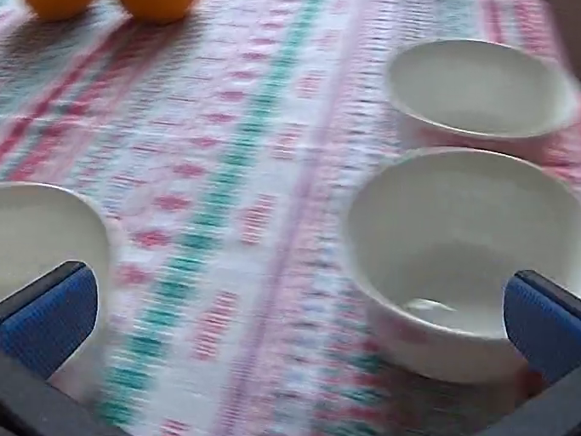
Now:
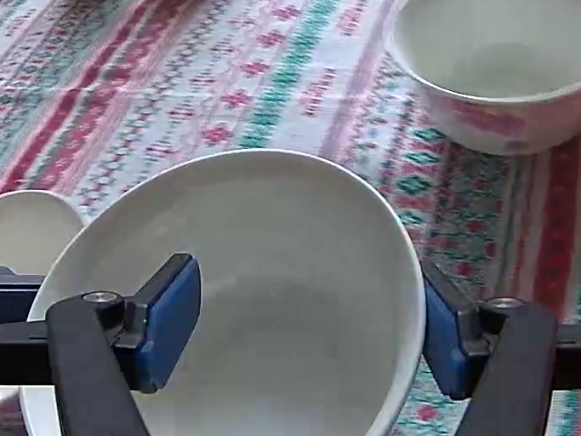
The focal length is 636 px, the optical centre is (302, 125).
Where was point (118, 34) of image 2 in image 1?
[68, 76]
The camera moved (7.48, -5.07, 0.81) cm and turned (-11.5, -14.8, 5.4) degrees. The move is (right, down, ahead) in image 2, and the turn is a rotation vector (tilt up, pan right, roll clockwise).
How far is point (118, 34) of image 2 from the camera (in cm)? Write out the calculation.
Same point in image 1: (68, 76)
Lens distortion: too large to triangulate
Depth by eye ~ 45.9 cm
